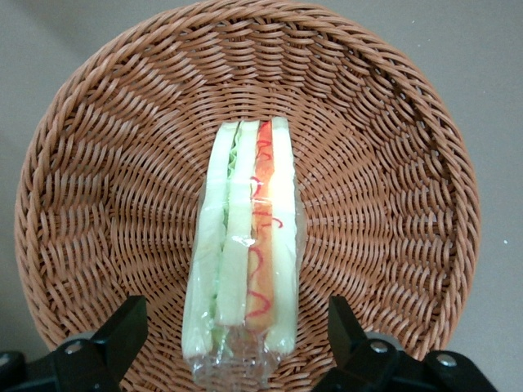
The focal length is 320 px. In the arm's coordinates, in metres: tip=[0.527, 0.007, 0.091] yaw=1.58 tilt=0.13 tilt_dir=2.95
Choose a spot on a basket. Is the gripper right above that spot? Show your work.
Basket: at (99, 188)
Spot straight below the gripper: (240, 301)
Offset right in the picture ≈ -0.106 m
Offset up in the picture ≈ 0.059 m
Picture right, in the arm's axes = (cos(yaw), sin(yaw)) = (cos(1.58), sin(1.58)) = (-0.009, 1.000)
Picture up, in the arm's axes = (-sin(yaw), cos(yaw)) = (-1.000, -0.009)
Move = offset right * picture right + offset up * picture up = -0.106 * (-0.009, 1.000) + 0.059 * (-1.000, -0.009) = (-0.058, -0.107) m
Target = tip + move = (0.527, 0.007) + (-0.058, -0.107) = (0.469, -0.100) m
Distance to move = sqrt((-0.058)^2 + (-0.107)^2) = 0.122 m
Lined up (within 0.02 m)? 0.122 >= 0.02, so no
